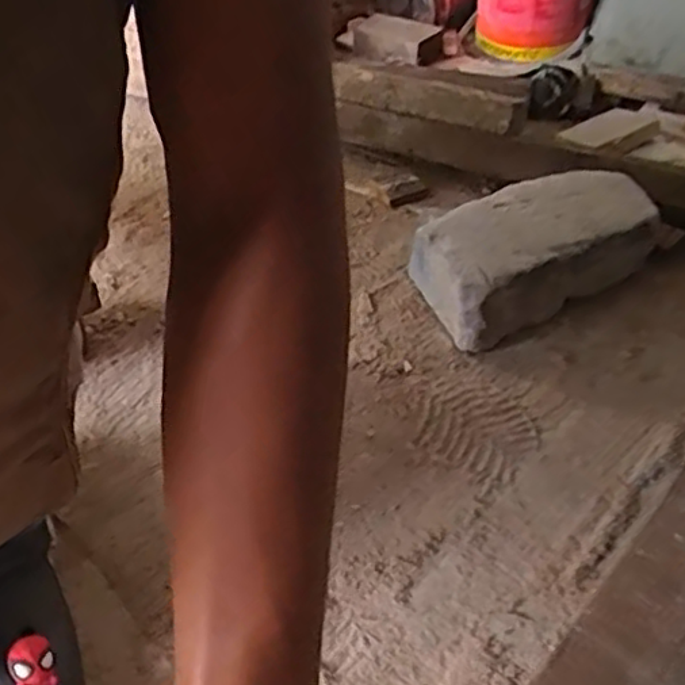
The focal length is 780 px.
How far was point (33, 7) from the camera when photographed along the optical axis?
174 millimetres

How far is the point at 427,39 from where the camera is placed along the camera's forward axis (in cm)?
102.4

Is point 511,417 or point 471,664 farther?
point 511,417

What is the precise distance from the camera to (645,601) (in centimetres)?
40.2

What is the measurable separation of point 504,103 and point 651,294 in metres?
0.240

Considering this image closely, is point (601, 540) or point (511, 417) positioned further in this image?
point (511, 417)

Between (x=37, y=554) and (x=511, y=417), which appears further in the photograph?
(x=511, y=417)

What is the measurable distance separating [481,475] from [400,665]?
15.2cm

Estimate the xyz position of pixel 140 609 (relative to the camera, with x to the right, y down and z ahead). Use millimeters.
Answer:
(-127, 168, 482)

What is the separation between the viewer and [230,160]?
0.248 metres

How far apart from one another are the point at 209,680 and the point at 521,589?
0.277 meters

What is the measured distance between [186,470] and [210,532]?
0.024 metres

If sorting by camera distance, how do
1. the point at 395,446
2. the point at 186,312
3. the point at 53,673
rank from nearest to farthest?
the point at 186,312
the point at 53,673
the point at 395,446

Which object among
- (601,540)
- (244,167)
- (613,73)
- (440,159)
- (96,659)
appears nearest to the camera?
(244,167)

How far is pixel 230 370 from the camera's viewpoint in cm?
27.1

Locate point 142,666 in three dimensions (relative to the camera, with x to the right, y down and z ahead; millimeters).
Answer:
(-120, 194, 460)

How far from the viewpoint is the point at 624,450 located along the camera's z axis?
1.898 feet

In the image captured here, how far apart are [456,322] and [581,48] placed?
60.5cm

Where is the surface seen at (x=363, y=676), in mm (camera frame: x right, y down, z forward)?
(12, 194, 455)

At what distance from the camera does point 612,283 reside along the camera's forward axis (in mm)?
701

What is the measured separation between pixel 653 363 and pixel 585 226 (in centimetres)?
12.6

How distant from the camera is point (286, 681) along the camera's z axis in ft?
0.942

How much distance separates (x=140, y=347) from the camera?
65.7cm
